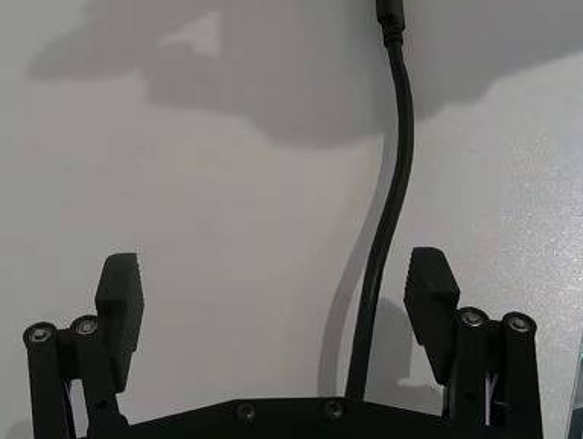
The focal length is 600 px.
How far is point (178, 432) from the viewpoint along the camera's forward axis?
11.5 centimetres

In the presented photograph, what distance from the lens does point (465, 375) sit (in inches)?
5.74

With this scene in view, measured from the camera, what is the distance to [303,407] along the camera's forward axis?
121 millimetres

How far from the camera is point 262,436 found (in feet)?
0.378

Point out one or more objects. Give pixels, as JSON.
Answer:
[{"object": "cable", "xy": [396, 188]}]
